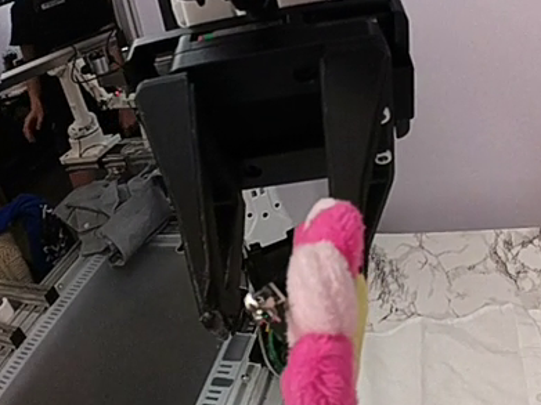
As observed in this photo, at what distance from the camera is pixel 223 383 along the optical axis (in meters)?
0.58

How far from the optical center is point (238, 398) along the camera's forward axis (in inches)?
21.76

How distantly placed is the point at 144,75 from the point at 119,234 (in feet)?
2.43

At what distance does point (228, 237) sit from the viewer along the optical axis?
15.6 cm

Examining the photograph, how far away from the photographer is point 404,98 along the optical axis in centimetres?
17.2

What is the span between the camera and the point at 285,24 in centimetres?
15.1

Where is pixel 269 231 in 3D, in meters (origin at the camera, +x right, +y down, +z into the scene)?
(-0.002, 0.034, 0.559)

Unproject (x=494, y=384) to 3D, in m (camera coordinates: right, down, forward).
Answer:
(0.242, 0.204, 0.452)

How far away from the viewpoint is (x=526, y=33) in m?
0.56

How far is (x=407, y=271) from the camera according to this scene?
66.2 cm

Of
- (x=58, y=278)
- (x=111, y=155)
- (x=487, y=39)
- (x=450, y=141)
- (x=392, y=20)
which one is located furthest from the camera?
(x=111, y=155)

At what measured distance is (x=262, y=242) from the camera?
0.56 m

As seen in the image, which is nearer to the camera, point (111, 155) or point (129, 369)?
point (129, 369)

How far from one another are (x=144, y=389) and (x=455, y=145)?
0.58 m

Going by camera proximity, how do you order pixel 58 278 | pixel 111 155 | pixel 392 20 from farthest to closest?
pixel 111 155 > pixel 58 278 > pixel 392 20

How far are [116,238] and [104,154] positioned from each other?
1.896 feet

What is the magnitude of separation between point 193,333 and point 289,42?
59.5 cm

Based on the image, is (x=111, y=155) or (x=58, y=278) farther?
(x=111, y=155)

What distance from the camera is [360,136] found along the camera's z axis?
0.13 metres

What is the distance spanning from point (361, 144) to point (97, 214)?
2.903 ft

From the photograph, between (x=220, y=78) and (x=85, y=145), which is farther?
(x=85, y=145)

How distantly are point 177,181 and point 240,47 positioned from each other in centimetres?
4.8

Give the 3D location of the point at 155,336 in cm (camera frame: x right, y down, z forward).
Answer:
(-17.5, 20.2, 68.2)
